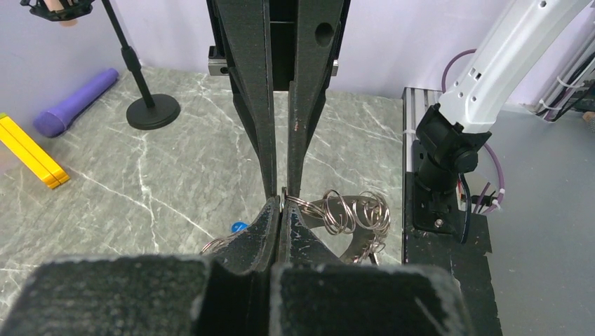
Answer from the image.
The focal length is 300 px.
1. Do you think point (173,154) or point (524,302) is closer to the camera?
point (524,302)
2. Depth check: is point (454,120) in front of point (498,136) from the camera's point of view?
yes
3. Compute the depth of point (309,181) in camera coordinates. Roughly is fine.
53 centimeters
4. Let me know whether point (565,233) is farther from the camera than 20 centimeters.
yes
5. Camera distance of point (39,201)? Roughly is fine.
50 centimeters
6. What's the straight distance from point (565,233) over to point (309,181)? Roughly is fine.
40 centimeters
